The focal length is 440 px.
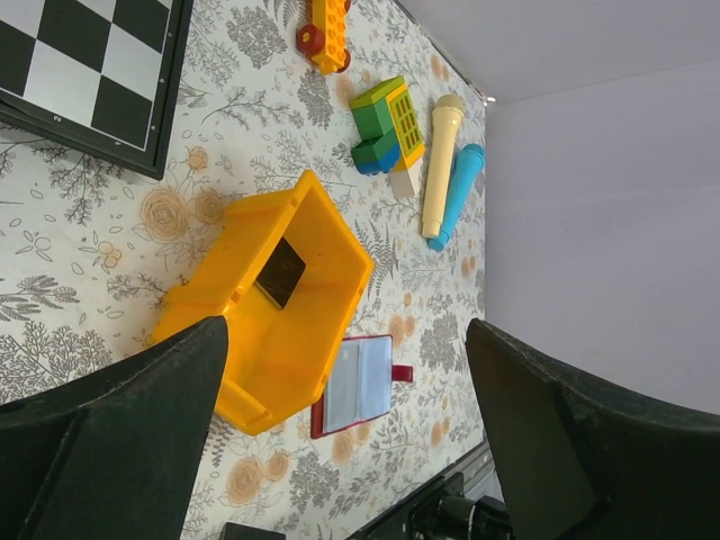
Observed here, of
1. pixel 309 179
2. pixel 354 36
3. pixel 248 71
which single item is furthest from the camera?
pixel 354 36

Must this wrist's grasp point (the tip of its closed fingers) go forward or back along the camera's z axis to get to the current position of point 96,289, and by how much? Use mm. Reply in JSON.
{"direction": "forward", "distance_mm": 137}

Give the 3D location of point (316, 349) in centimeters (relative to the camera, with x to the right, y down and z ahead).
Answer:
(-2.9, 6.3, 37.0)

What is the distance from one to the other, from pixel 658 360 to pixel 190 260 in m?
0.821

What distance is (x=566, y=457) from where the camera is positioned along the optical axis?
0.082m

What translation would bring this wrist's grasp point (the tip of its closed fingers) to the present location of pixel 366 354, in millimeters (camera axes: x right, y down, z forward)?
(19, 80, 386)

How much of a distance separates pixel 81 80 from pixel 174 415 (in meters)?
0.246

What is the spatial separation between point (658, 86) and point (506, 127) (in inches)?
11.13

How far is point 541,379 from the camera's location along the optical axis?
9.2 cm

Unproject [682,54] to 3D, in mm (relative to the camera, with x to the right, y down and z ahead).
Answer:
(580, -384, 764)

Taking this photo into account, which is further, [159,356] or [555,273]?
[555,273]

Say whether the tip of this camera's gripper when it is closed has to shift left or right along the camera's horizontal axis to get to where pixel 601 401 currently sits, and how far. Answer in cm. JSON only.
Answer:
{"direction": "right", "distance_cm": 4.7}

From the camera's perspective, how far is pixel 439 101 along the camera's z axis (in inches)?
27.58

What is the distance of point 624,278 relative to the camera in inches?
32.28

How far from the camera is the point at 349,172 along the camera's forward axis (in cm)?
52.5

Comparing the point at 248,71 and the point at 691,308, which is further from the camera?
the point at 691,308

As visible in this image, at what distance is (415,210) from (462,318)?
0.259 m

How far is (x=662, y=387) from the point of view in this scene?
0.773m

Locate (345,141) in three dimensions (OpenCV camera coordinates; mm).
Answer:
(-7, -156, 519)

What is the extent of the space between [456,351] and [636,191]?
458 millimetres

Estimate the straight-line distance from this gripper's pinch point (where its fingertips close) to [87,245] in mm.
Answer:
217

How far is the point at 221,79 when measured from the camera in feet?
1.219

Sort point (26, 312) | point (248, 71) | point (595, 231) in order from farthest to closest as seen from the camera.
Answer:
point (595, 231) > point (248, 71) > point (26, 312)

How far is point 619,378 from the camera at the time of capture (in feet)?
2.664

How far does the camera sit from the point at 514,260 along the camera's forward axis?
935 millimetres

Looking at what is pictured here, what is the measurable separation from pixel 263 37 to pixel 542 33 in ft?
1.768

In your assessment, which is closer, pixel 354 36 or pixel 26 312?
pixel 26 312
